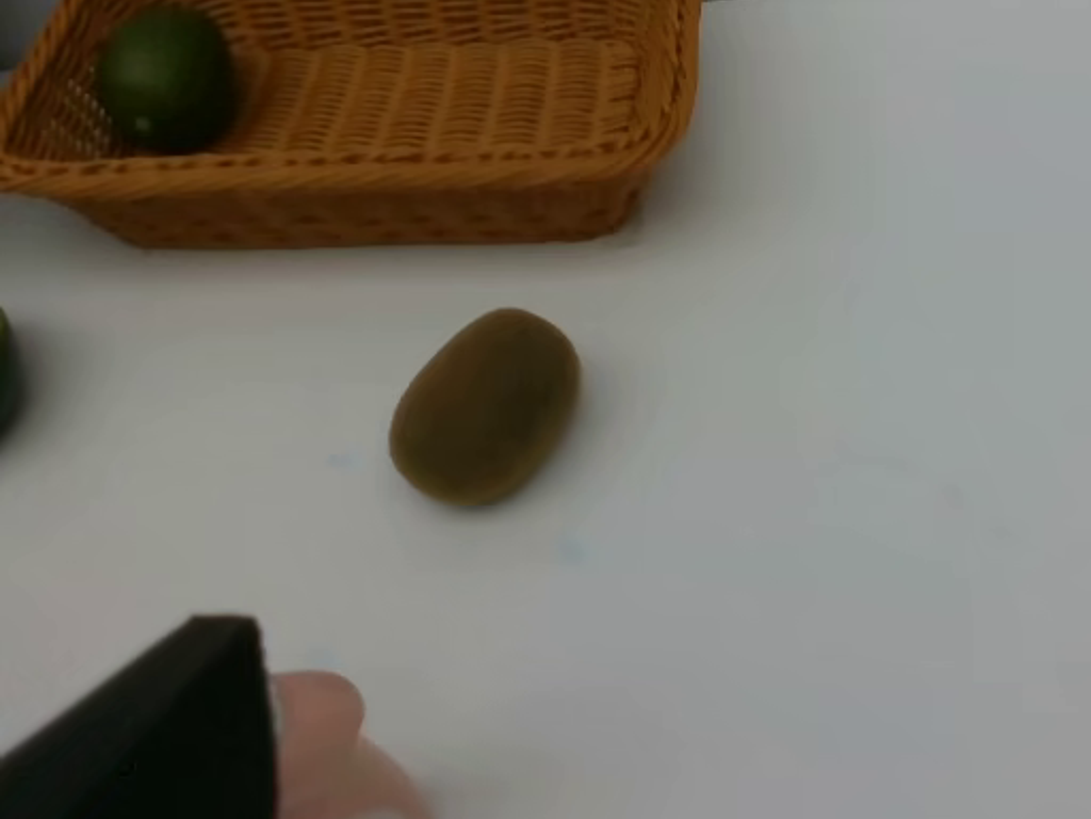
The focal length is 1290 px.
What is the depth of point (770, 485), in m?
0.462
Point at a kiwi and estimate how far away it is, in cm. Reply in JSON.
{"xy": [486, 406], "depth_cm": 45.6}
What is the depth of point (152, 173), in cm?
51.7
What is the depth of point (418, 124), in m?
0.628
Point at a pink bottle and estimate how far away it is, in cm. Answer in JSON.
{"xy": [331, 775], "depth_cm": 34.0}
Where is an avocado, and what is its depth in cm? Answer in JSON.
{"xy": [167, 75], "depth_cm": 58.8}
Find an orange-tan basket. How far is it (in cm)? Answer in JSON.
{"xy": [382, 207], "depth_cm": 53.8}
